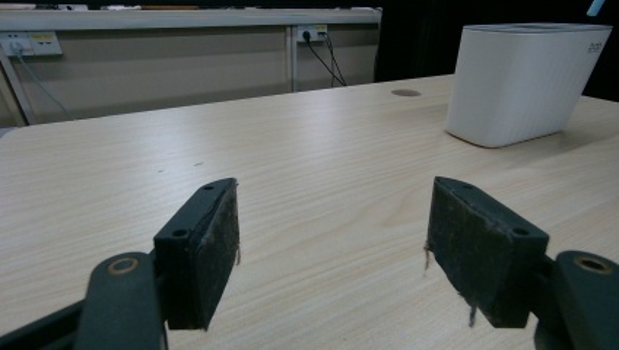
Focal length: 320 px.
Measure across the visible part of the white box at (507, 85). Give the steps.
Real span ≈ 14.3 cm
Opposite edges: (454, 85), (584, 85)
Apparent span = 584 − 454 = 130 px
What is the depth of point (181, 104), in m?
1.456
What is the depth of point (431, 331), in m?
0.145
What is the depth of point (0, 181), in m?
0.256
